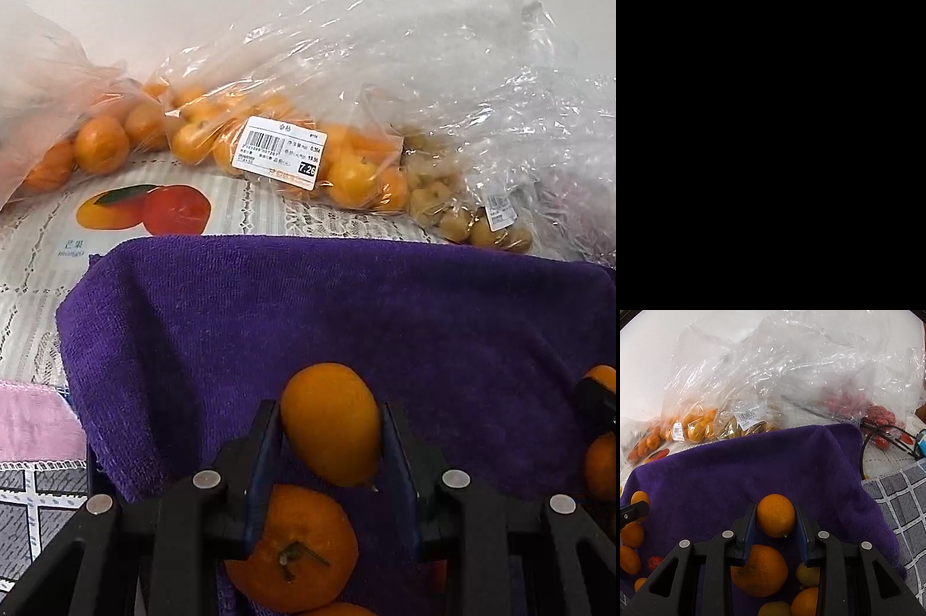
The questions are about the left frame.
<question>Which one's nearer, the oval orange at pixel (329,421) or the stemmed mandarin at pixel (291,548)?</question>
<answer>the stemmed mandarin</answer>
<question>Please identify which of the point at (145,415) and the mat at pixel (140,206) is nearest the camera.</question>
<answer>the point at (145,415)</answer>
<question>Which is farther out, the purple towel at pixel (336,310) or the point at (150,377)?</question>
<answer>the purple towel at pixel (336,310)</answer>
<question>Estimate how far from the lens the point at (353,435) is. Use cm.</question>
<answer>10.3 cm</answer>
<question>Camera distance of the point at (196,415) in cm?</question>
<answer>13.1 cm</answer>
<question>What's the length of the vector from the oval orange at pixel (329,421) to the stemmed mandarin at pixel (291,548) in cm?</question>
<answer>3.9 cm</answer>
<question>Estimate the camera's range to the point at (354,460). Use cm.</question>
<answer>10.4 cm</answer>
